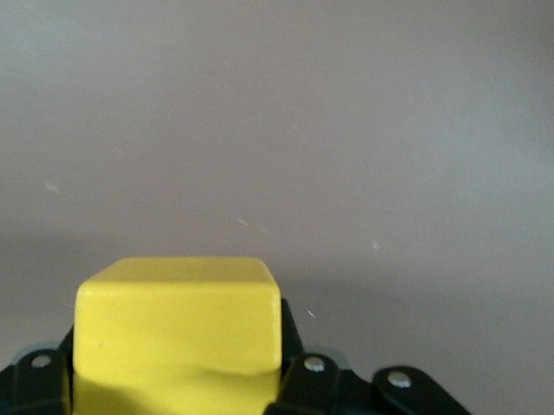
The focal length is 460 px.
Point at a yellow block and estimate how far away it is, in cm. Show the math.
Location: (178, 333)
Endpoints: (74, 348), (280, 348)
Span in pixels = 280 - 74 = 206 px
True span ≈ 4.9 cm
Depth = focal length · true span / span in pixels = 460 · 4.9 / 206 = 10.9 cm
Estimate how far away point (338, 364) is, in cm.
11.5
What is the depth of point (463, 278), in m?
0.277
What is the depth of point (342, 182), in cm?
27.3
